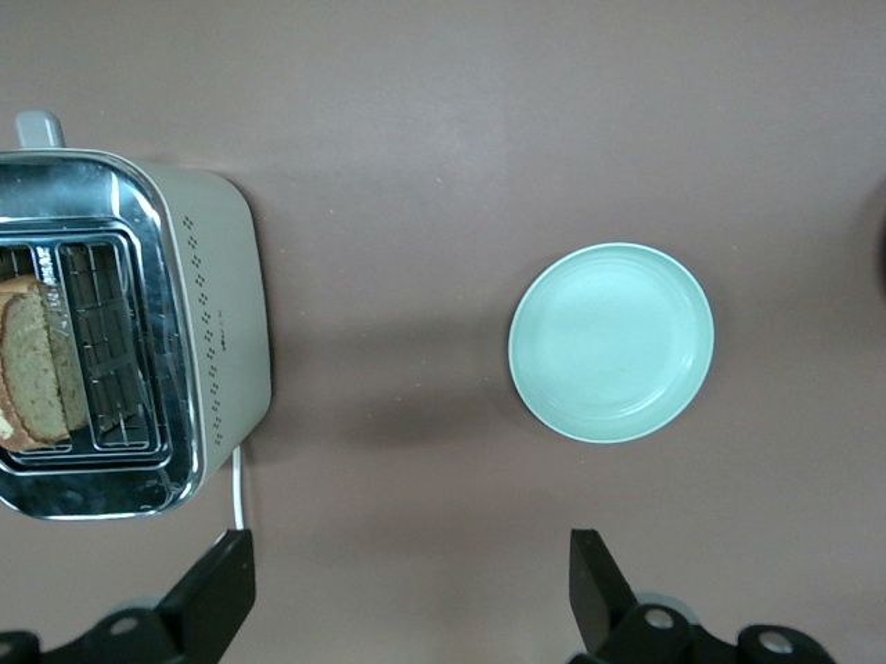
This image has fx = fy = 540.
Query: If the gripper swept sideways toward the toaster, which of its sides, right or left, would the gripper reach last, as seen from the camera?
Result: Left
Query: Moving the toaster away from the photo's centre by pulling: which side is the puller on, right or left?
Result: Left
